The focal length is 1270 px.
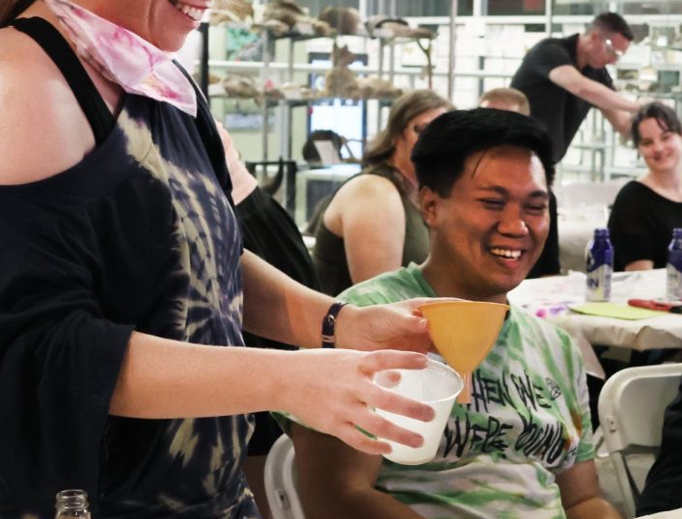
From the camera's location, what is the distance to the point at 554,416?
7.89 feet

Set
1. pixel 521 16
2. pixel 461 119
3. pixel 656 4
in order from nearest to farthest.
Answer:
pixel 461 119, pixel 656 4, pixel 521 16

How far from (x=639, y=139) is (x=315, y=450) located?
423 centimetres

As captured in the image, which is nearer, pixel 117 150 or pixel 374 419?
pixel 374 419

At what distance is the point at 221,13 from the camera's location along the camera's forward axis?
698cm

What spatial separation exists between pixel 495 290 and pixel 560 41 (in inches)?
238

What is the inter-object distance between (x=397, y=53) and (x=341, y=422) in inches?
280

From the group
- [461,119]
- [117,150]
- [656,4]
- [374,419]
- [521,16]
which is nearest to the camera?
[374,419]

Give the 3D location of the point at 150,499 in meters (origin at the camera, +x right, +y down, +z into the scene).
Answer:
(-0.24, 0.30, 1.64)

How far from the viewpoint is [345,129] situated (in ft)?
25.4

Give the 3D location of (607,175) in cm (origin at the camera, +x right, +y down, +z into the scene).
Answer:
(206, -65, 977)

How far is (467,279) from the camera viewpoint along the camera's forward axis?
2.44 metres

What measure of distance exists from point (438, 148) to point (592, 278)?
2.38 metres

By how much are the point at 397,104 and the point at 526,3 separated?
8.52 metres

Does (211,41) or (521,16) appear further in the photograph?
(521,16)

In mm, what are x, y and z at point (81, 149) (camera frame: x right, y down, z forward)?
(-307, -131, 1519)

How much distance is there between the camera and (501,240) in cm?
242

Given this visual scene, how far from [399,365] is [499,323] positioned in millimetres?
359

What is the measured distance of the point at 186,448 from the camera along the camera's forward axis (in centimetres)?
164

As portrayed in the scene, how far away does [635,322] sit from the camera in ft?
14.3

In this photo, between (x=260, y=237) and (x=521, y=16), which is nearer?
(x=260, y=237)

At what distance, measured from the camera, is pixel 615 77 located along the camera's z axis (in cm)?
985

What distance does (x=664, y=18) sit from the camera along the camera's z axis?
9668 mm
